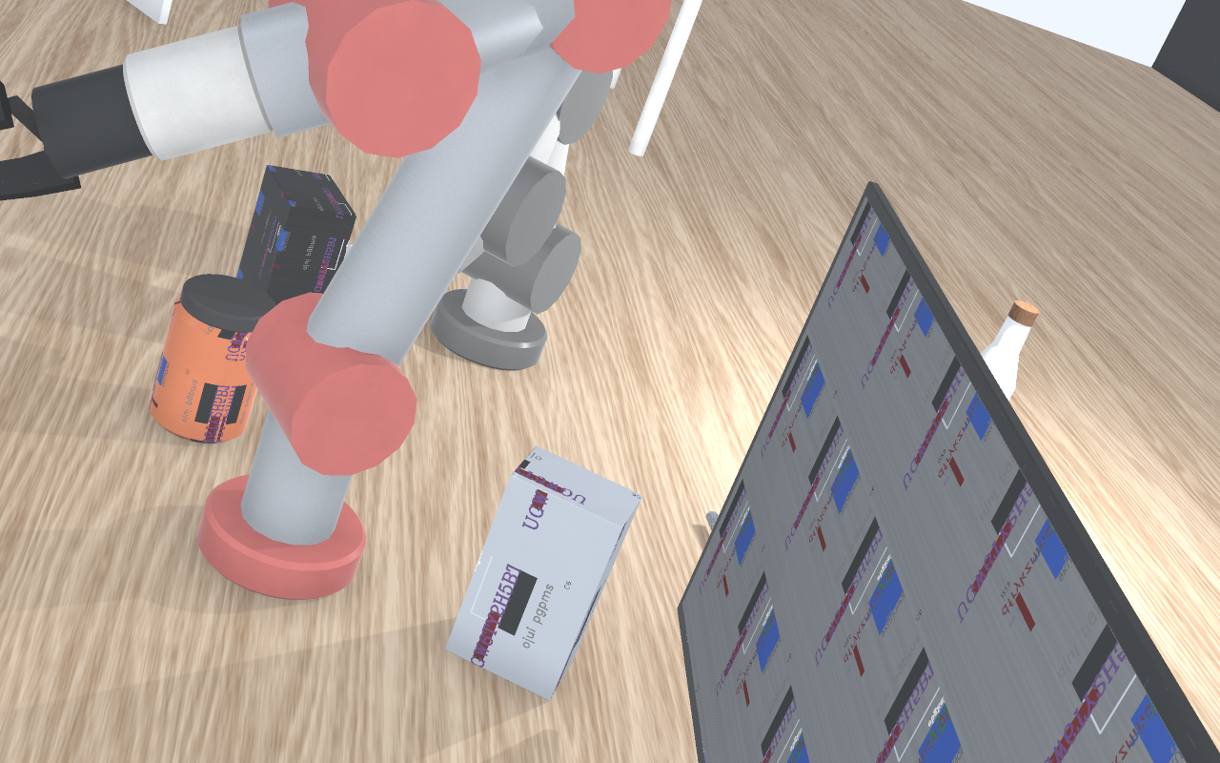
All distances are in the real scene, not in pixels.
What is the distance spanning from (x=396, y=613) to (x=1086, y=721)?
27.76 inches

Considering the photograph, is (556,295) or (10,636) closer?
(10,636)

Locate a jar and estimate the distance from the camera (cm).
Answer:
(208, 360), 128.6 cm

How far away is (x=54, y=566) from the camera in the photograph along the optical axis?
43.96 inches

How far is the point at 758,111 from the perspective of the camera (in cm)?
315.9

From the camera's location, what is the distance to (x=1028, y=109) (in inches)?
170.89

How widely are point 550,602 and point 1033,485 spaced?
0.520 metres

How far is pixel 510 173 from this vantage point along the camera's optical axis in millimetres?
1098

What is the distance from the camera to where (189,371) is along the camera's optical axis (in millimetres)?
1292

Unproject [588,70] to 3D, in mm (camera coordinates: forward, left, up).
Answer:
(1060, 15, 215)

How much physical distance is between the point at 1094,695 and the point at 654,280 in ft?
4.907

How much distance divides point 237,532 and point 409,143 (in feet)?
1.285

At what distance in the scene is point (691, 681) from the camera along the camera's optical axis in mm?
1128

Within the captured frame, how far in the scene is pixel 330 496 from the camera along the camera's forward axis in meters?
1.173

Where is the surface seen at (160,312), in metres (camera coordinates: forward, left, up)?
(1.510, 0.442, 0.068)

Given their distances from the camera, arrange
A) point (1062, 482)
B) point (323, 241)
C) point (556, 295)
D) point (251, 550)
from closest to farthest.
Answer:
point (251, 550), point (323, 241), point (556, 295), point (1062, 482)

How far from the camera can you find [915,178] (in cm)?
311.7

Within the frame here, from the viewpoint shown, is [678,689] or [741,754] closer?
[741,754]
